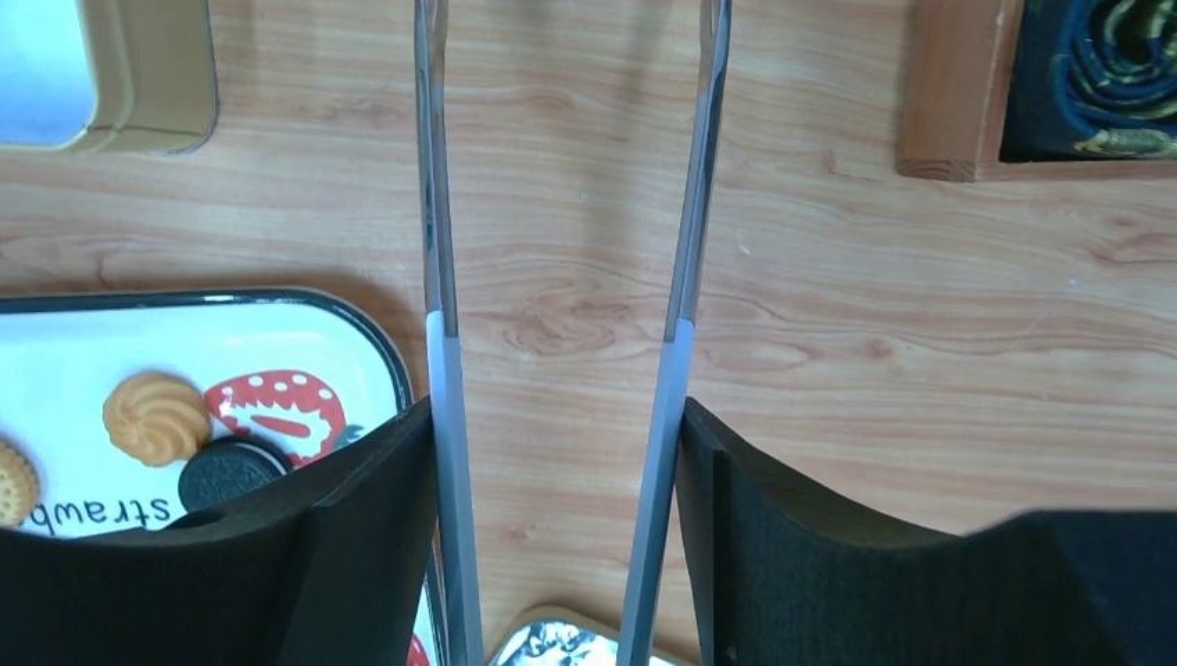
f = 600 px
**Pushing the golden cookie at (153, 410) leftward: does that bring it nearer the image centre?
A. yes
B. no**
B

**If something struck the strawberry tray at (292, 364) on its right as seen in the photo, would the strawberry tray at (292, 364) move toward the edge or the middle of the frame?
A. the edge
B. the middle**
A

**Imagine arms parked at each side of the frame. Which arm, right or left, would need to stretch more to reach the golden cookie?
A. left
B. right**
B

